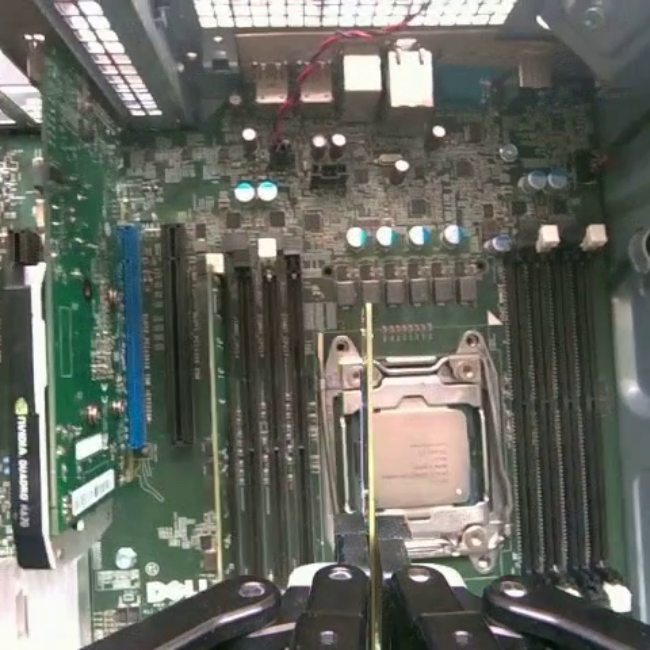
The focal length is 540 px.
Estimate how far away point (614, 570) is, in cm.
22.1
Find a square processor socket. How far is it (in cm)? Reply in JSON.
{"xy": [420, 439], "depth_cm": 22.1}
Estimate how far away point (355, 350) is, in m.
0.226
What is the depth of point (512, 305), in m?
0.233
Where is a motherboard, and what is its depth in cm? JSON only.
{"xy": [218, 339], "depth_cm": 22.2}
